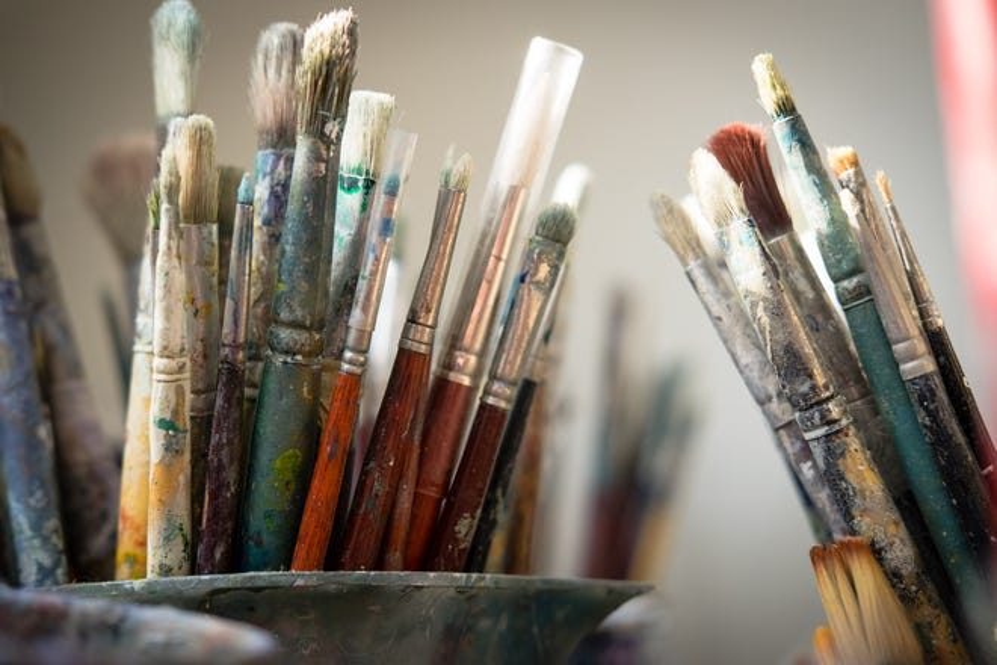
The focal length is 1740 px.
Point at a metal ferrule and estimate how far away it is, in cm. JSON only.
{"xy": [775, 318], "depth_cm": 41.4}
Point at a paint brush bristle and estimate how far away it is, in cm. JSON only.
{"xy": [121, 189], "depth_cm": 52.6}
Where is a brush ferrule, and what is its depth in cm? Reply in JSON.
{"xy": [482, 287], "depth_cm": 45.5}
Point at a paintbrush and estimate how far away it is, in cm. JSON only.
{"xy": [299, 309], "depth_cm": 42.4}
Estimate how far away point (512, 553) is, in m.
0.491
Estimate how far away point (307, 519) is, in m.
0.417
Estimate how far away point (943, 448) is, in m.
0.406
